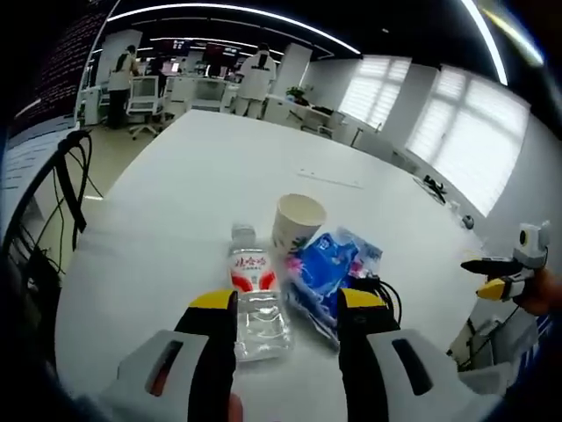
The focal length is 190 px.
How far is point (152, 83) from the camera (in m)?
1.433
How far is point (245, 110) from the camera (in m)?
2.475
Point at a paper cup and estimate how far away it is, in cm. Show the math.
Location: (299, 215)
Edge pixels: (275, 221), (317, 229)
Size in the image = sqrt((317 - 275)^2 + (229 - 221)^2) = 43 px
Physical size ≈ 5.6 cm
Depth = focal length * physical size / size in the image = 190 * 5.6 / 43 = 24.7 cm
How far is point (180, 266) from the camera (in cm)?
20.5
